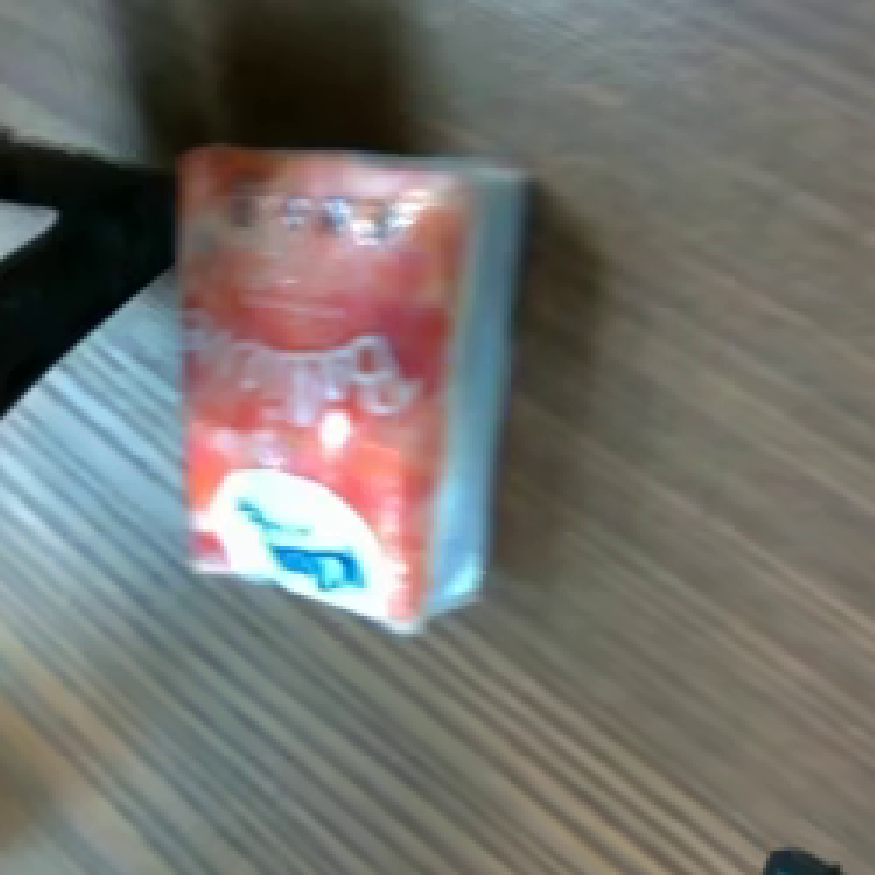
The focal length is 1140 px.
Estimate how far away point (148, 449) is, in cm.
24.8
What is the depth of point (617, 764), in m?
0.20
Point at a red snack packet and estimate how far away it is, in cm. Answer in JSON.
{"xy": [344, 250], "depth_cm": 16.8}
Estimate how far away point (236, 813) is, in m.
0.27
